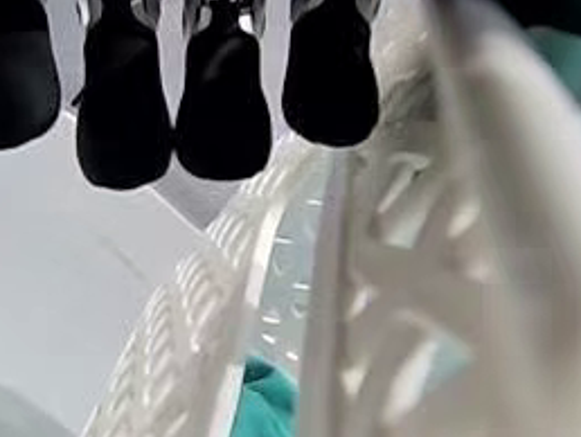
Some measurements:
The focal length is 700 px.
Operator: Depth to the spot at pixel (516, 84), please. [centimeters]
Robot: About 8.4 cm from the camera.
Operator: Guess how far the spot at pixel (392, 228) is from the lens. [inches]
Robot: It's about 4.4 in away.
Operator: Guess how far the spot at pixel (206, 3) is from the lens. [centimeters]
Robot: Close to 12.0 cm.
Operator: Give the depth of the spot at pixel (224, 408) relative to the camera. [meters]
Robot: Close to 0.116 m.
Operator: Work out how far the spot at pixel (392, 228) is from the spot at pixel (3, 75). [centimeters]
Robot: My estimate is 6.8 cm.
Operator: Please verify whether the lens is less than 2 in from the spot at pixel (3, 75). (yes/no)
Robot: no
